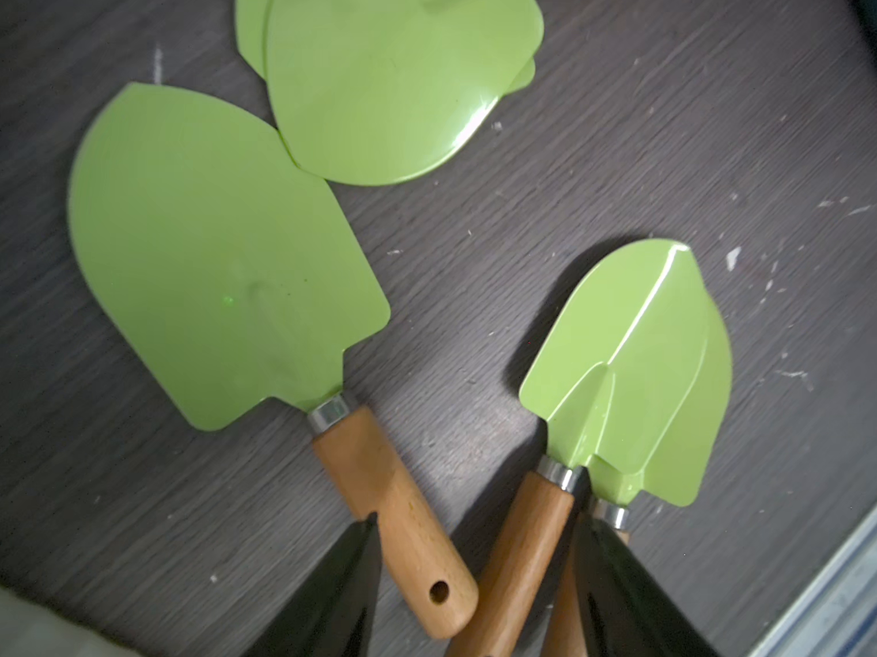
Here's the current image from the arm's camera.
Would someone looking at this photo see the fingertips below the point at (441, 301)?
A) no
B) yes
B) yes
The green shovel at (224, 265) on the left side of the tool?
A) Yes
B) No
A) Yes
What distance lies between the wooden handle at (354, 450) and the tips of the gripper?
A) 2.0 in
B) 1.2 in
A) 2.0 in
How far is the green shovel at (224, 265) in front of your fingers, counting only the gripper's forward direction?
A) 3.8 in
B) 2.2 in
B) 2.2 in
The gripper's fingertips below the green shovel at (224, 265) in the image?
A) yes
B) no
A) yes
